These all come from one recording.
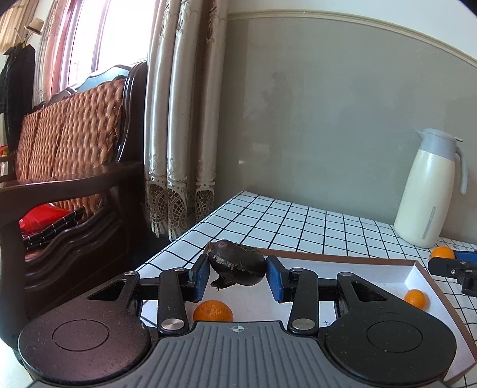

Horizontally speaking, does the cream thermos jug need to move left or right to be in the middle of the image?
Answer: left
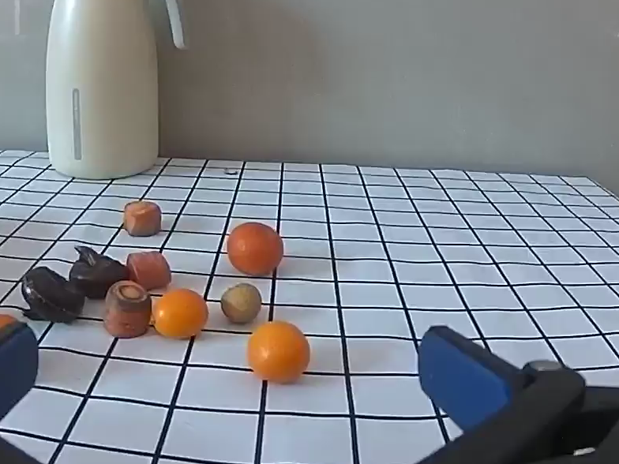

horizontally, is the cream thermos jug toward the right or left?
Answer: left
